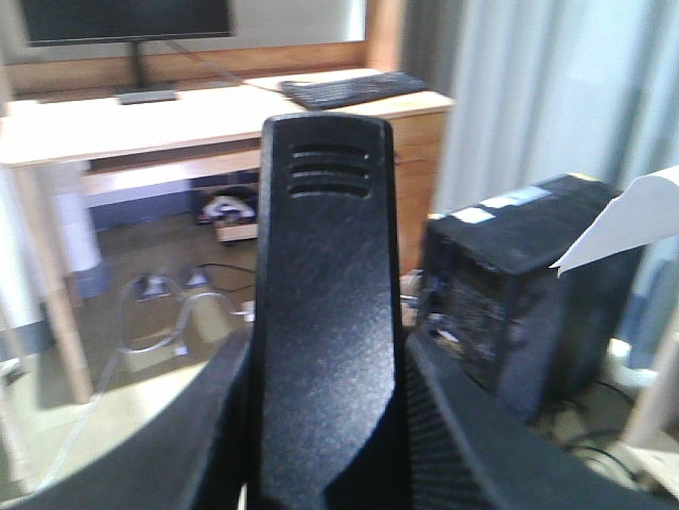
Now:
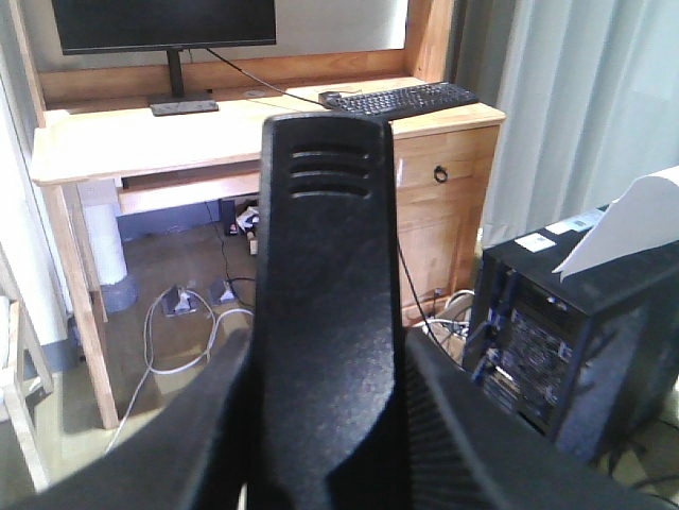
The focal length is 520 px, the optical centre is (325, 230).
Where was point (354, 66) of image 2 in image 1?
[314, 58]
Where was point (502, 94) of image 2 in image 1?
[454, 82]
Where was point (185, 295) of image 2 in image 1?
[157, 281]
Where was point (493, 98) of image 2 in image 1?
[446, 86]
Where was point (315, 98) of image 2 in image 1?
[274, 87]
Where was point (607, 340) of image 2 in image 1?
[534, 299]
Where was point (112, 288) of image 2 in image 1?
[86, 275]
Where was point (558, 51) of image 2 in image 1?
[504, 42]
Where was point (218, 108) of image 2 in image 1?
[181, 97]
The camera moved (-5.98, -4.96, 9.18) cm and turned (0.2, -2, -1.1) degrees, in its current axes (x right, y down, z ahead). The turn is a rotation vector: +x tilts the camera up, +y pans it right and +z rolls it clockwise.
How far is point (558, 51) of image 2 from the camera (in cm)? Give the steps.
Match in image 1: (504, 42)
Lens distortion: small
Without the rotation = (504, 42) rotated by (-0.2, 2, 1.1) degrees = (528, 45)
Parallax in x = 528 - 558 = -30 px
Pixels from centre = 528 - 325 = 203 px
Depth = (focal length * move right - pixels from centre * move ahead) / parallax = (520 * (-5.98) - 203 * 9.18) / (-30) = (-3109.6 - 1863.54) / (-30) = -4973.14 / (-30) = 165.8 cm
